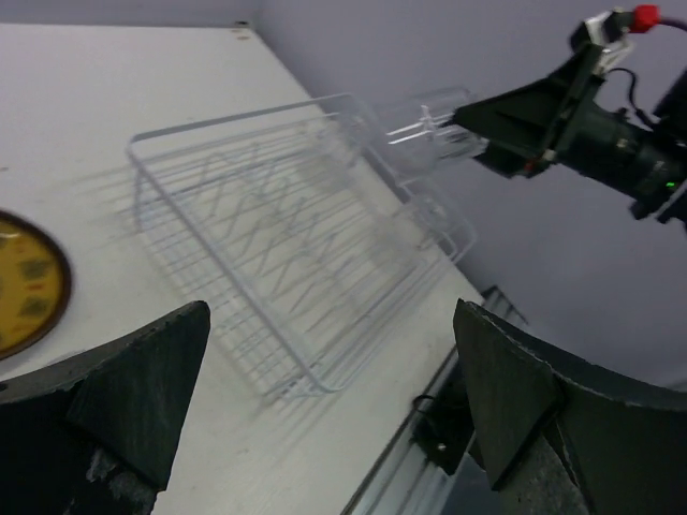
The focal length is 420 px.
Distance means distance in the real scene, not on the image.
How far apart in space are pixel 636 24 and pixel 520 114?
0.132 m

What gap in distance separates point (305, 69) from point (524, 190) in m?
0.496

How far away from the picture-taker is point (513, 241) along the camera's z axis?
29.81 inches

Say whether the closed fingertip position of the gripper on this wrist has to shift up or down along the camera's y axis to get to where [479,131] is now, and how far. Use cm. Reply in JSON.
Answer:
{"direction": "up", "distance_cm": 13.7}

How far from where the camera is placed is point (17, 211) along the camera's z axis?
403 mm

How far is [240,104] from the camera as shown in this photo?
0.682 meters

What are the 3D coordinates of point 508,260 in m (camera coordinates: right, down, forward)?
(0.293, -0.001, 0.776)

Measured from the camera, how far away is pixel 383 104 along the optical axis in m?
0.792

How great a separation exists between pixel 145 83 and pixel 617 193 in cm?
72.0

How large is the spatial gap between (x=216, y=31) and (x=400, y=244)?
1.672ft

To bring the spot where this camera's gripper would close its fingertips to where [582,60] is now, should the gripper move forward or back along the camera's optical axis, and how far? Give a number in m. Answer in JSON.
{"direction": "forward", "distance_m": 0.186}

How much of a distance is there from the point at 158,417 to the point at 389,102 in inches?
30.12

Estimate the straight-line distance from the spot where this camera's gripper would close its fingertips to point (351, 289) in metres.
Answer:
0.453

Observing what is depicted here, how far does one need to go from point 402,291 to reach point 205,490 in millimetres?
392

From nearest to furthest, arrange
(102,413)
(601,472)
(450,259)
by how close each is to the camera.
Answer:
(601,472) → (102,413) → (450,259)

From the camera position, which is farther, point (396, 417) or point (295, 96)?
point (295, 96)

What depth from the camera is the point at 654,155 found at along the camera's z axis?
13.96 inches

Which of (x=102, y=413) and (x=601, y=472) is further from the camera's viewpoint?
(x=102, y=413)

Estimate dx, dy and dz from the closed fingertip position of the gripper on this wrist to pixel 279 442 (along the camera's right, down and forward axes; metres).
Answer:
(-0.065, 0.163, 0.280)

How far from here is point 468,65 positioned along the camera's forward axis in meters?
0.684

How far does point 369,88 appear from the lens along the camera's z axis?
0.795m

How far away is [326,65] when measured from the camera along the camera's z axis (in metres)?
0.826

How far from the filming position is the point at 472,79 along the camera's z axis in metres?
0.689

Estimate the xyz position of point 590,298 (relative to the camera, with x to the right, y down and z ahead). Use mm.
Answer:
(417, 66, 719)

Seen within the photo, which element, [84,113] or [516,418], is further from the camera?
[84,113]

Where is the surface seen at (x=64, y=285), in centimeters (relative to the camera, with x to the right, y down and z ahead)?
(-25.8, 2.3, 37.4)

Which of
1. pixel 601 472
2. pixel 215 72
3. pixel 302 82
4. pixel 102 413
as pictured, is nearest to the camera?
pixel 601 472
